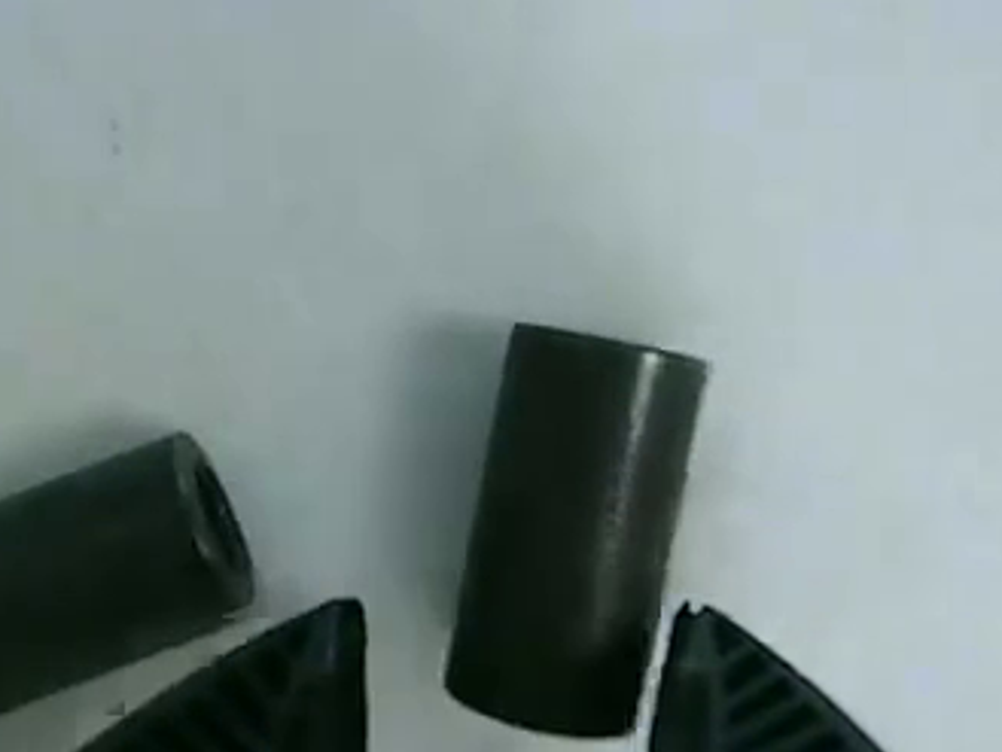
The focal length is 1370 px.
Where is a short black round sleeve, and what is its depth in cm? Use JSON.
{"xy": [577, 522], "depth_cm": 13.3}
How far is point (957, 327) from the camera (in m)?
0.148
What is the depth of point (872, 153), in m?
0.147
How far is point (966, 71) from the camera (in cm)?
14.7
